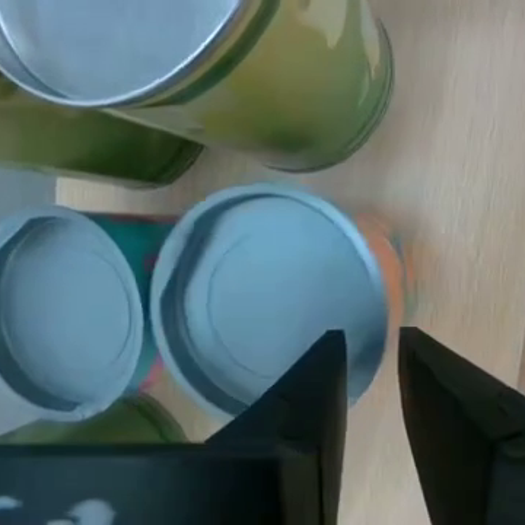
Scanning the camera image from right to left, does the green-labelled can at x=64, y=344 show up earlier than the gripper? No
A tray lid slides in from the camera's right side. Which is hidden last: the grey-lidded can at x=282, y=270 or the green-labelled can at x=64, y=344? The green-labelled can
